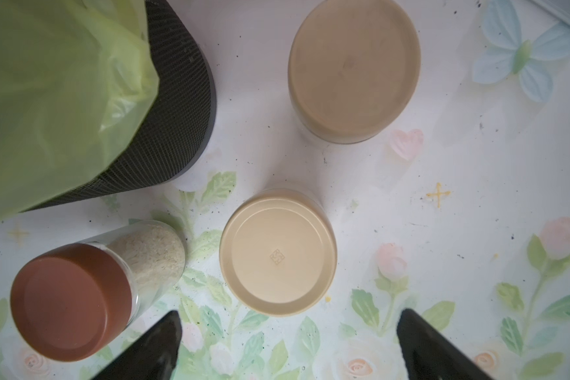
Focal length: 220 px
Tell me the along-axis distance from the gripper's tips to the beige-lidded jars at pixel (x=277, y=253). 0.058 metres.
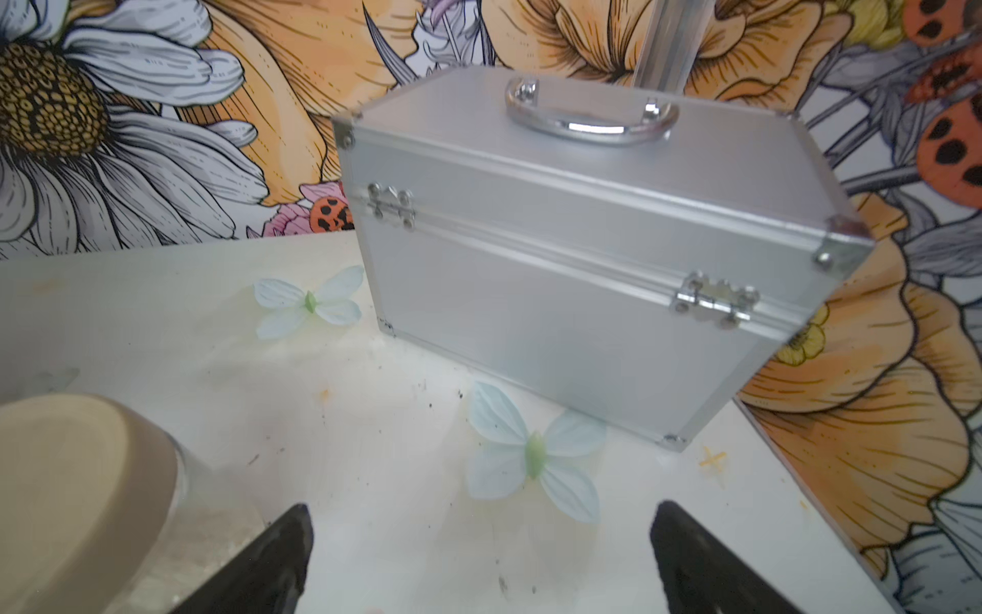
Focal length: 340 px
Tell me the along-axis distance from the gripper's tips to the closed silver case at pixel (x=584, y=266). 0.109 metres.
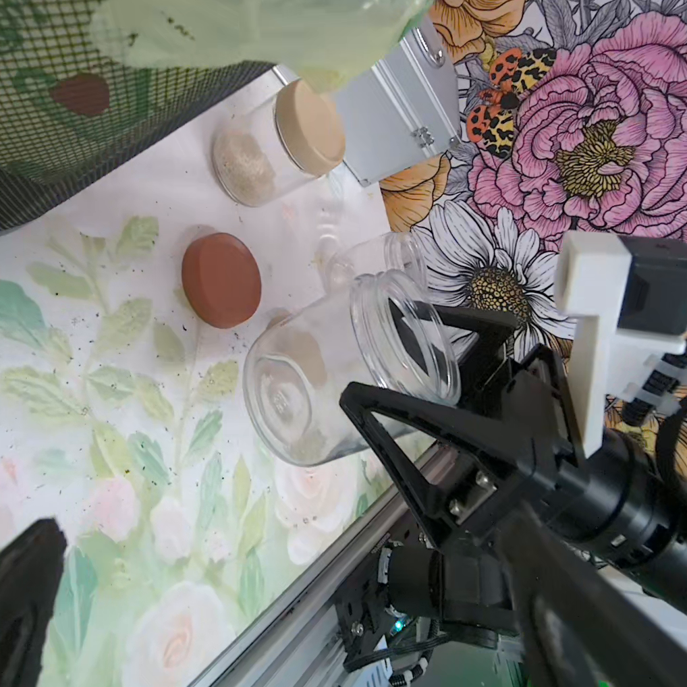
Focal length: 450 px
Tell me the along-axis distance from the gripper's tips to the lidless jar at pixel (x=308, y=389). 0.143 metres.
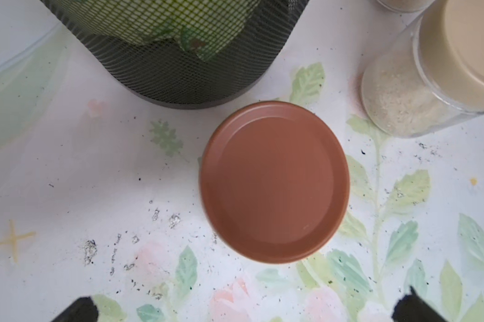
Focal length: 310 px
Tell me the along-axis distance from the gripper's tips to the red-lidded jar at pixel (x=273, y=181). 0.073 metres.
